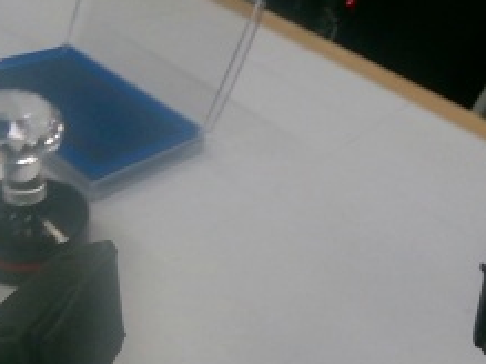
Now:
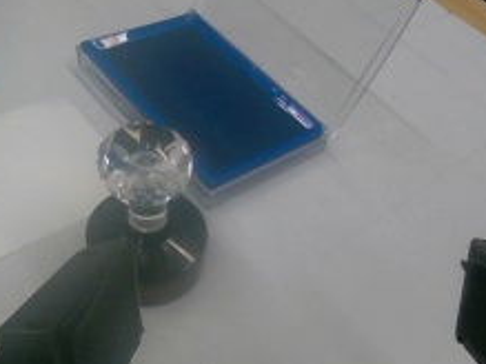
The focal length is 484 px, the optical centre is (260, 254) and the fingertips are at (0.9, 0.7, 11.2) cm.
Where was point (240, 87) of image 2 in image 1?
[116, 100]
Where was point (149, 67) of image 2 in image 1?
[25, 87]
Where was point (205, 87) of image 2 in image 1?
[81, 101]
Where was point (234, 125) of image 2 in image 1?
[111, 129]
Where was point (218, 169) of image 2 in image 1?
[100, 163]
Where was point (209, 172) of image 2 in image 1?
[90, 164]
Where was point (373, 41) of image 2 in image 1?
[224, 58]
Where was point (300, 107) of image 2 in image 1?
[173, 114]
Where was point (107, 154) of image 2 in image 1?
out of view
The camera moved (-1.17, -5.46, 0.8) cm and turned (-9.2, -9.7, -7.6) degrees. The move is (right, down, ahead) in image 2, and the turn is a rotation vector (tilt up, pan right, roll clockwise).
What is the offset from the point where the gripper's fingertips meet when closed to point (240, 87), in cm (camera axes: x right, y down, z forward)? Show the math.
In image 1: (116, 100)
Lens distortion: small
Corrected for the turn = (116, 100) rotated by (9.2, 9.7, 7.6) degrees = (222, 2)
Parallax in y = 2 - 87 = -85 px
Pixels from centre = 2 - 254 = -252 px
Depth = (focal length * move down - pixels from centre * move ahead) / parallax = (484 * (-5.46) - (-252) * 0.8) / (-85) = (-2642.64 - (-201.6)) / (-85) = -2441.04 / (-85) = 28.7 cm
Right of the camera = (x - centre x) * depth / focal length = (240 - 260) * 28.7 / 484 = -1.2 cm
Down from the camera = (y - centre y) * depth / focal length = (87 - 254) * 28.7 / 484 = -9.9 cm
From the fingertips = (right, down, depth) - fingertips = (-1.2, -9.9, 28.7) - (0.9, 0.7, 11.2) = (-2.1, -10.6, 17.5) cm
Between the fingers? no
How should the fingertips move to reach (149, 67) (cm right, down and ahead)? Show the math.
In image 1: (25, 87)
Lens distortion: small
Corrected for the turn = (25, 87) rotated by (9.2, 9.7, 7.6) degrees = (135, -17)
Parallax in y = -17 - 67 = -84 px
Pixels from centre = -17 - 254 = -271 px
Depth = (focal length * move down - pixels from centre * move ahead) / parallax = (484 * (-5.46) - (-271) * 0.8) / (-84) = (-2642.64 - (-216.8)) / (-84) = -2425.84 / (-84) = 28.9 cm
Right of the camera = (x - centre x) * depth / focal length = (149 - 260) * 28.9 / 484 = -6.6 cm
Down from the camera = (y - centre y) * depth / focal length = (67 - 254) * 28.9 / 484 = -11.2 cm
From the fingertips = (right, down, depth) - fingertips = (-6.6, -11.2, 28.9) - (0.9, 0.7, 11.2) = (-7.5, -11.9, 17.7) cm
Between the fingers? no
